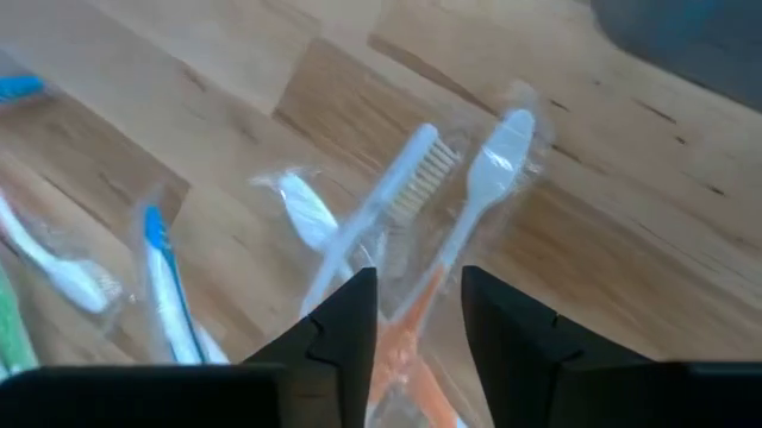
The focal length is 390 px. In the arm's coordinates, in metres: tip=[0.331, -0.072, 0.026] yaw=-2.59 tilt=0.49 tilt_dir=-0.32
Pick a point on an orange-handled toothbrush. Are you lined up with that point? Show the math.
Orange-handled toothbrush: at (483, 195)
Spot straight below the gripper: (446, 264)
Offset right in the image ~ 0.013 m
Offset up in the image ~ 0.025 m
Image right, in the arm's axes = (cos(yaw), sin(yaw)) = (cos(-2.59), sin(-2.59)) = (-0.852, -0.524)
Image up, in the arm's axes = (-sin(yaw), cos(yaw)) = (0.524, -0.852)
Move = offset right * image right + offset up * image up = 0.013 * (-0.852, -0.524) + 0.025 * (0.524, -0.852) = (0.002, -0.028) m
New position = tip + move = (0.331, -0.072) + (0.002, -0.028) = (0.333, -0.100) m
Length of the move = sqrt(0.002**2 + (-0.028)**2) = 0.028 m
Lined up (within 0.02 m)? 0.028 >= 0.02, so no
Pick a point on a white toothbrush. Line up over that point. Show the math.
White toothbrush: at (381, 195)
Spot straight below the gripper: (446, 264)
Offset right in the image ~ -0.024 m
Offset up in the image ~ 0.025 m
Image right, in the arm's axes = (cos(yaw), sin(yaw)) = (cos(-2.59), sin(-2.59)) = (-0.852, -0.524)
Image up, in the arm's axes = (-sin(yaw), cos(yaw)) = (0.524, -0.852)
Move = offset right * image right + offset up * image up = -0.024 * (-0.852, -0.524) + 0.025 * (0.524, -0.852) = (0.034, -0.009) m
New position = tip + move = (0.331, -0.072) + (0.034, -0.009) = (0.365, -0.081) m
Length of the move = sqrt(0.034**2 + (-0.009)**2) = 0.035 m
Lined up before moving (within 0.02 m)? 0.035 >= 0.02, so no
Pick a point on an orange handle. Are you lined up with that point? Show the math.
Orange handle: at (403, 348)
Spot straight below the gripper: (446, 264)
Offset right in the image ~ -0.016 m
Offset up in the image ~ -0.034 m
Image right, in the arm's axes = (cos(yaw), sin(yaw)) = (cos(-2.59), sin(-2.59)) = (-0.852, -0.524)
Image up, in the arm's axes = (-sin(yaw), cos(yaw)) = (0.524, -0.852)
Move = offset right * image right + offset up * image up = -0.016 * (-0.852, -0.524) + (-0.034) * (0.524, -0.852) = (-0.004, 0.037) m
New position = tip + move = (0.331, -0.072) + (-0.004, 0.037) = (0.327, -0.035) m
Length of the move = sqrt((-0.004)**2 + 0.037**2) = 0.037 m
Lined up (within 0.02 m)? 0.037 >= 0.02, so no
